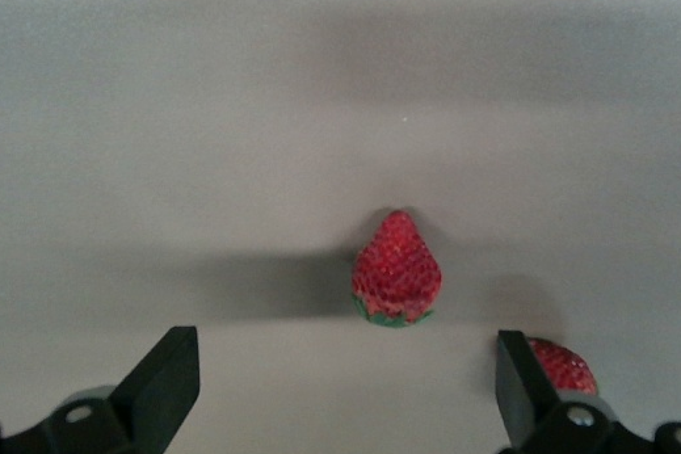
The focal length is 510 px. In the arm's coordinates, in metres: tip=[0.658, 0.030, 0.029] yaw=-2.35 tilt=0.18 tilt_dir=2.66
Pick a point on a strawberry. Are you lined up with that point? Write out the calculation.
Strawberry: at (396, 278)
Going straight down, the gripper lands at: (352, 289)
Offset right in the picture ≈ 0.014 m
Offset up in the picture ≈ 0.017 m
Picture right, in the arm's axes = (cos(yaw), sin(yaw)) = (cos(-2.35), sin(-2.35)) = (-0.703, -0.711)
Picture up, in the arm's axes = (-sin(yaw), cos(yaw)) = (0.711, -0.703)
Move = offset right × picture right + offset up × picture up = 0.014 × (-0.703, -0.711) + 0.017 × (0.711, -0.703) = (0.002, -0.022) m
New position = tip + move = (0.658, 0.030) + (0.002, -0.022) = (0.660, 0.008) m
Distance to move = √(0.002² + (-0.022)²) = 0.022 m
Lined up (within 0.02 m)? 0.022 ≥ 0.02, so no
